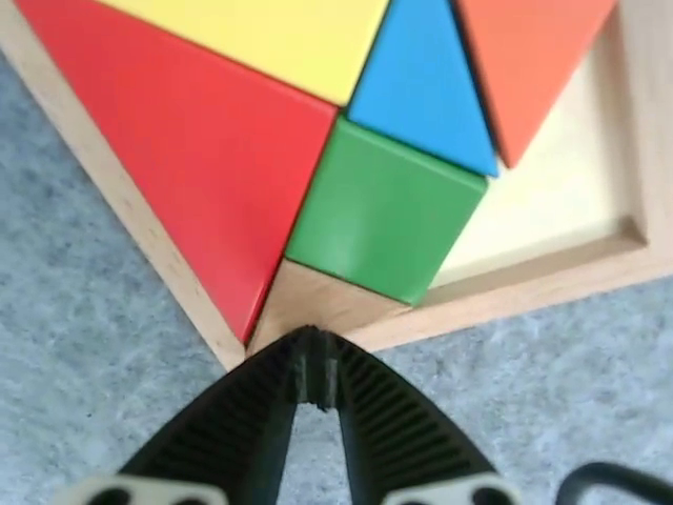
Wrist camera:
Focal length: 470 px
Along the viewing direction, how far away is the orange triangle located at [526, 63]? About 3.4 inches
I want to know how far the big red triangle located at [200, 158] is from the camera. About 4.0 inches
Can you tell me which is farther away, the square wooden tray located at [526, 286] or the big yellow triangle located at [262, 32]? The square wooden tray
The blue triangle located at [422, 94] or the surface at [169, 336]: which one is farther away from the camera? The surface at [169, 336]
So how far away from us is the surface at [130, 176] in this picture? About 4.2 inches
